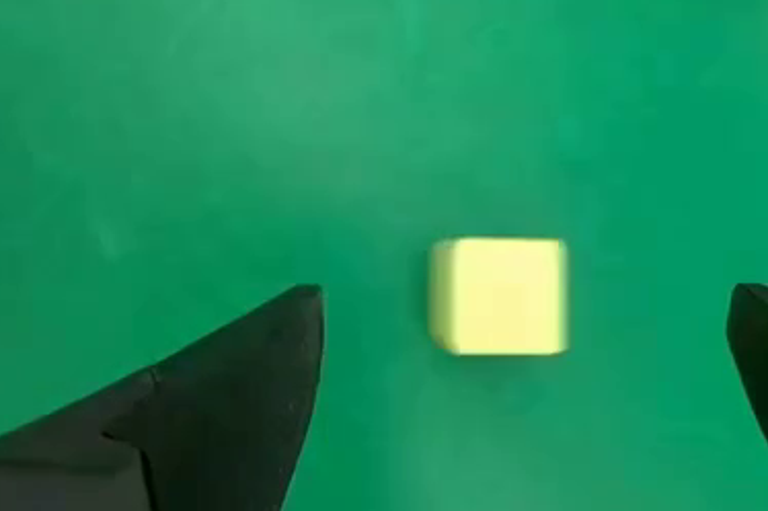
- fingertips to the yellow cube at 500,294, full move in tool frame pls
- Left by 2 mm / down by 26 mm / forward by 51 mm
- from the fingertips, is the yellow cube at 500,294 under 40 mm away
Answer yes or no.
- No
